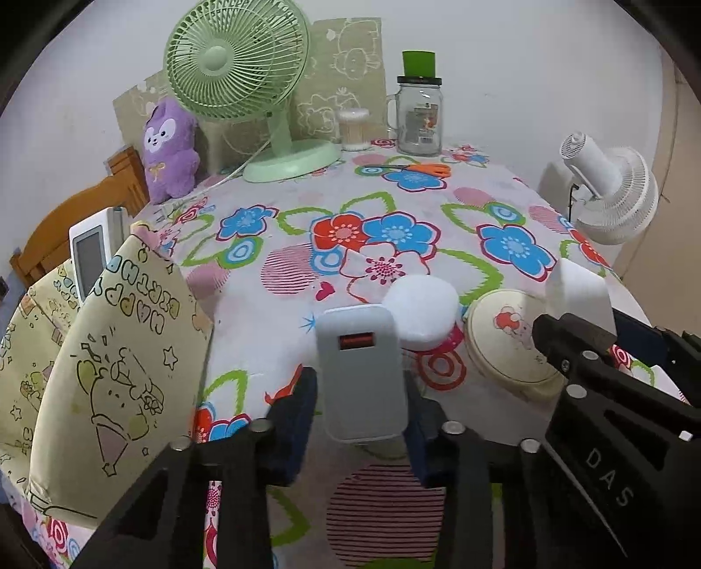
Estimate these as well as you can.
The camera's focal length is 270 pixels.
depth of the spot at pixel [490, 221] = 24.3 cm
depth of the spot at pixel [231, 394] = 14.6 cm
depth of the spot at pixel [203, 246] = 26.2 cm
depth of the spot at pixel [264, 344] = 16.9 cm
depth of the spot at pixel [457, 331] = 16.2 cm
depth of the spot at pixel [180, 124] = 33.5 cm
